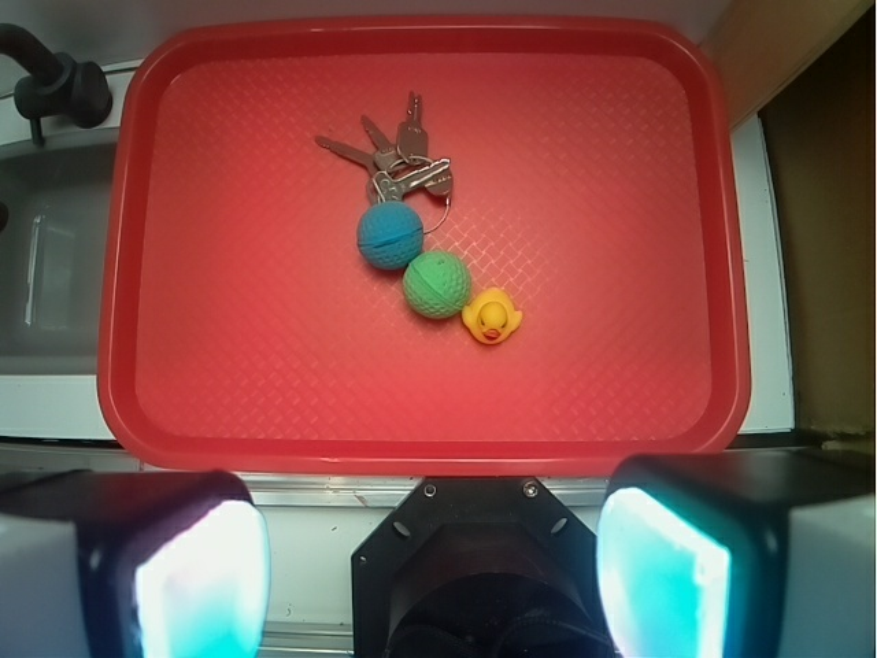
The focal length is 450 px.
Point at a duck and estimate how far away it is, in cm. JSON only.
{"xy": [492, 315], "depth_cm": 26.0}
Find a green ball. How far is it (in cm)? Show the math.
Position in the image: (436, 287)
Opposite edges: (403, 285), (472, 285)
Size in the image = 472 - 403 = 69 px
Real size ≈ 3.9 cm
Distance = focal length × real size / size in the image = 450 × 3.9 / 69 = 25.4 cm
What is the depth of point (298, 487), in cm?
28.1
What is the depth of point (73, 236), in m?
0.304
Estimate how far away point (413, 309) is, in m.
0.269
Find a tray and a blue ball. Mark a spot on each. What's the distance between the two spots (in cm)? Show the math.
Tray: at (180, 398), depth ≈ 28.6 cm
Blue ball: at (391, 237), depth ≈ 25.7 cm
Offset in the image plane ≈ 16.8 cm
Depth offset = 28.6 - 25.7 = 2.9 cm
Straight-line distance = √(offset in the image plane² + depth offset²) = √(16.8² + 2.9²) = 17.0 cm
